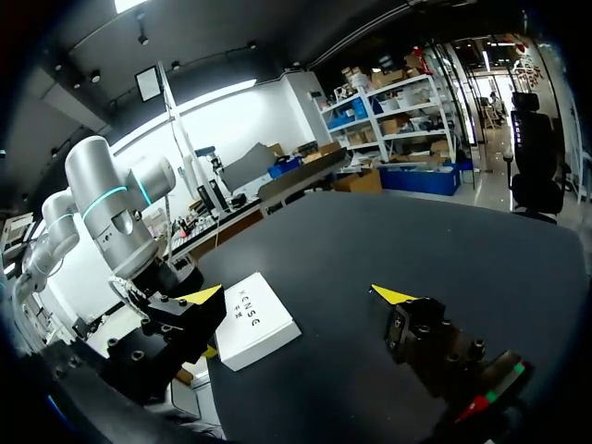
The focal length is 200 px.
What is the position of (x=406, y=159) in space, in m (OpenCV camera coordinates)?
(1.573, -0.914, 2.417)

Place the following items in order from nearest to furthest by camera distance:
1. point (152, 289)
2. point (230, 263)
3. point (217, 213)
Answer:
point (152, 289), point (230, 263), point (217, 213)

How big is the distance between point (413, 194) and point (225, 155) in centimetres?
302.2

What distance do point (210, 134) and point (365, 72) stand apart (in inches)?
119.85

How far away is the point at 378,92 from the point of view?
2194mm

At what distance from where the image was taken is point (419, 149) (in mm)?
2538

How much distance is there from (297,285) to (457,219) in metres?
0.412

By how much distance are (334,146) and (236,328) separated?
2.650 meters

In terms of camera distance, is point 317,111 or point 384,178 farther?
point 317,111

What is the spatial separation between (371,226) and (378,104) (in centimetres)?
288.3

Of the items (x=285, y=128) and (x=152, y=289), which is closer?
(x=152, y=289)

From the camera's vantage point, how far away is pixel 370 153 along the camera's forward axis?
10.708 feet

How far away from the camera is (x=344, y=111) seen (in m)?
3.053

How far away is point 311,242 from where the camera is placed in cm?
55.8

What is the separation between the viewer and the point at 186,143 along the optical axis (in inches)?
49.42

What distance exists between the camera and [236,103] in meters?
3.059

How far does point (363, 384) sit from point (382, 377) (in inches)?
0.96

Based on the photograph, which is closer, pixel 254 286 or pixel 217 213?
pixel 254 286

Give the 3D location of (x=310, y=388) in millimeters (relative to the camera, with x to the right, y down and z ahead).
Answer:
(16, 222, 189)

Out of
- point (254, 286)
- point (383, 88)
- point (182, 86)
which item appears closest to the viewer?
point (254, 286)

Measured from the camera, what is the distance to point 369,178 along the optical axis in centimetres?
215.3

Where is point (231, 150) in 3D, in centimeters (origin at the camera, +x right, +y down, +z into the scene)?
(-119.0, -129.0, 318.1)

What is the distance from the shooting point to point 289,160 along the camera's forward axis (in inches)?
96.79
